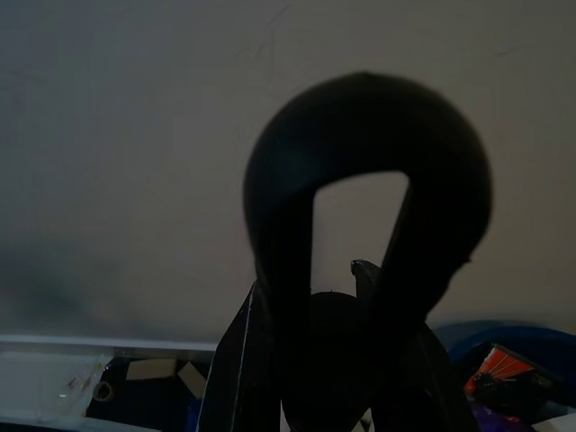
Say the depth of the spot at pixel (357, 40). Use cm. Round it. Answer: 27 cm
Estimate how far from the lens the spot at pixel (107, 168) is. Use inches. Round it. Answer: 16 in
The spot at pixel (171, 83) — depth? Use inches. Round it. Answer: 12 in
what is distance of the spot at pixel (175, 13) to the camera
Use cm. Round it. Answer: 27 cm
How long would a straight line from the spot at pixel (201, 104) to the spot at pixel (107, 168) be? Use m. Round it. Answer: 0.15 m
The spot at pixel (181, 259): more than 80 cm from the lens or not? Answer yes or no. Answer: no
